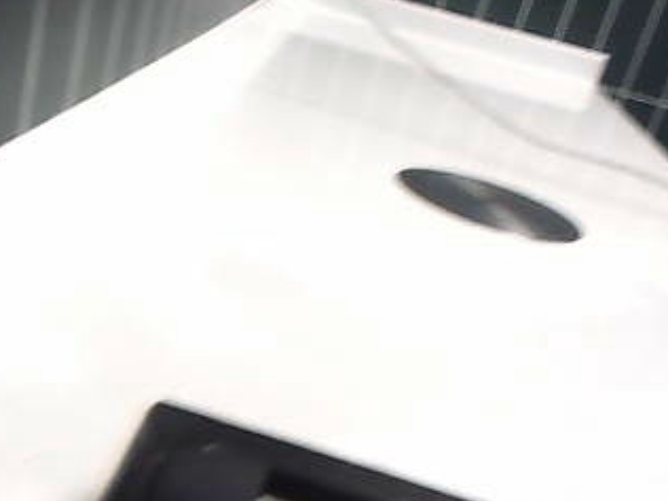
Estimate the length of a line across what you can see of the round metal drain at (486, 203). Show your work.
True size ≈ 16.3 cm
Edges: (401, 175), (579, 234)
Apparent size = √((579 − 401)² + (234 − 175)²) = 188 px
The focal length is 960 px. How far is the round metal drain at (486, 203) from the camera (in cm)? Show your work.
Depth = focal length × true size ÷ apparent size = 960 × 16.3 ÷ 188 = 83.2 cm
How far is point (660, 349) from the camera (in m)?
0.626
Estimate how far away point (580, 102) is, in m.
1.547
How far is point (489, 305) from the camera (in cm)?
62.0
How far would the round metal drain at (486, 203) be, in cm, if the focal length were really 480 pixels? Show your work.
Depth = focal length × true size ÷ apparent size = 480 × 16.3 ÷ 188 = 41.6 cm
